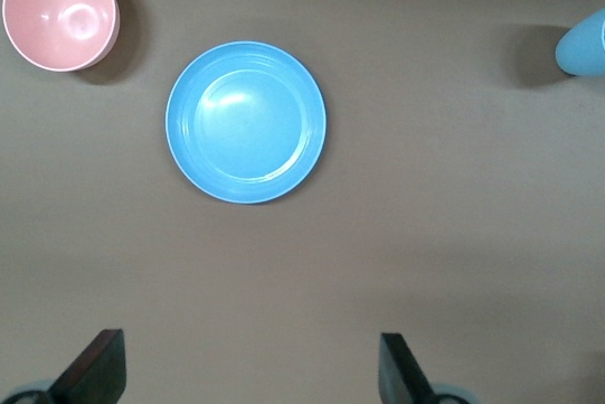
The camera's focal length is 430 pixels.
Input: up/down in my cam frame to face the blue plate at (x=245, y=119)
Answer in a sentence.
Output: To point straight at the blue plate, the robot's hand shifts in its camera picture up.
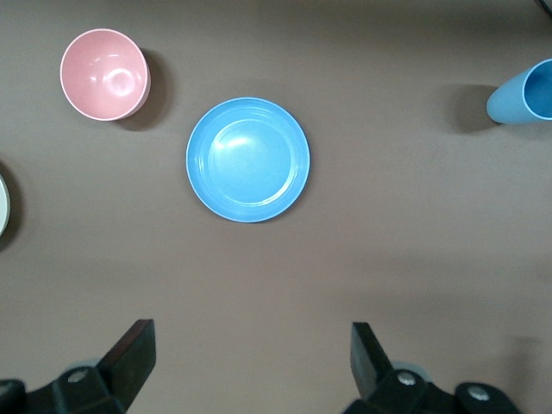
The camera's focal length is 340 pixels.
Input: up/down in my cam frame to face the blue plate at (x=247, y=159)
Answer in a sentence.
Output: To point straight at the blue plate, the robot's hand shifts in its camera picture up.
